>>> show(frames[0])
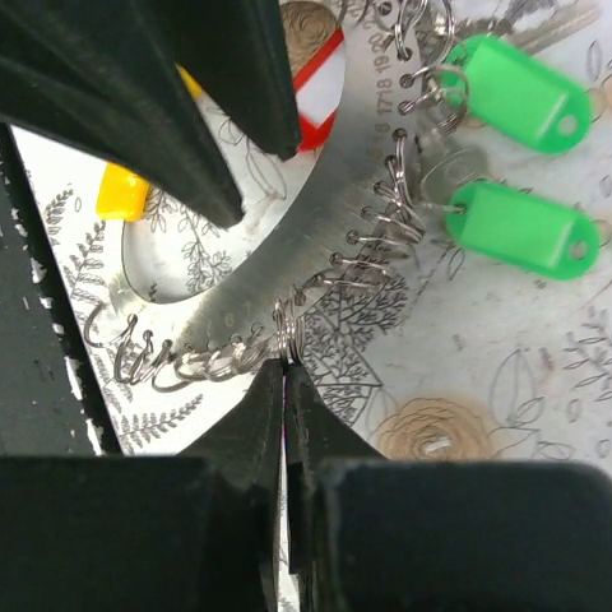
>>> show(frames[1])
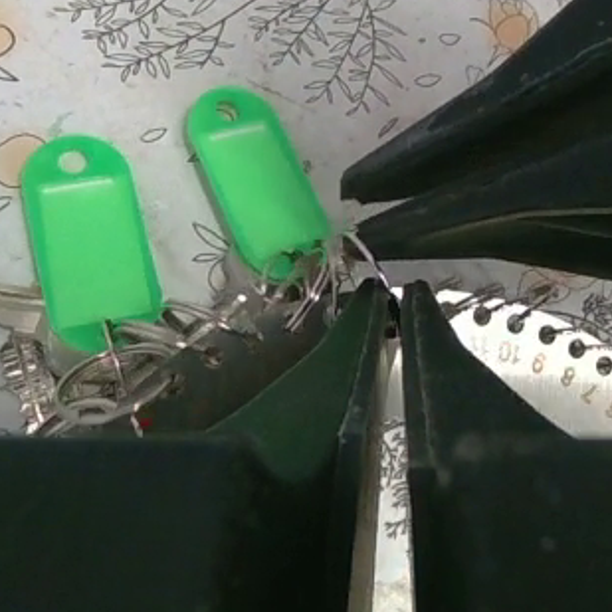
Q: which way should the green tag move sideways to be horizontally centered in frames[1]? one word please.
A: right
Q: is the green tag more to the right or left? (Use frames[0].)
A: right
